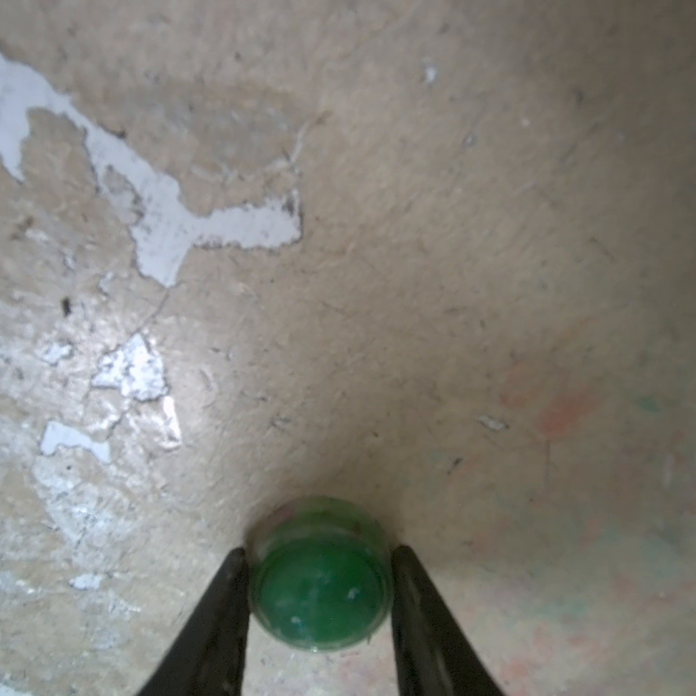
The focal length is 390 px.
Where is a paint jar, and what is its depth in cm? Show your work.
Location: (321, 576)
Endpoints: (250, 577), (390, 570)
Apparent size = √((390 − 250)² + (577 − 570)²) = 140 px
Actual size ≈ 3.1 cm
Distance = focal length × actual size / apparent size = 390 × 3.1 / 140 = 8.6 cm
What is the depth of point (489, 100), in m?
0.07
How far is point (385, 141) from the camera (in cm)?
6.9
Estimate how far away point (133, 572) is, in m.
0.10
